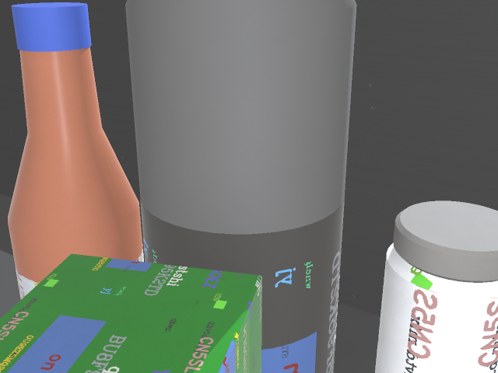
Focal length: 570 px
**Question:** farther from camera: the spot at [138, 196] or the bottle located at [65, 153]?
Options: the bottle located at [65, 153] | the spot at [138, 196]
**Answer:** the spot at [138, 196]

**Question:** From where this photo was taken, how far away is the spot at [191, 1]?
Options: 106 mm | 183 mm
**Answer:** 183 mm

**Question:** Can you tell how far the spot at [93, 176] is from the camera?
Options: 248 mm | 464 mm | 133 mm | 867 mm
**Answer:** 248 mm

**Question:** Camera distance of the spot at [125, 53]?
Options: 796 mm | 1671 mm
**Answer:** 796 mm

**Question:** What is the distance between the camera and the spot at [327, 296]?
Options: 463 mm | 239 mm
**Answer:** 239 mm

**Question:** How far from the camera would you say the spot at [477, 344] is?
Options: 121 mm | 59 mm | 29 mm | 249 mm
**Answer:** 249 mm

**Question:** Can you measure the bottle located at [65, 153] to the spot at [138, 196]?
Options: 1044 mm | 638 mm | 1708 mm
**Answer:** 638 mm

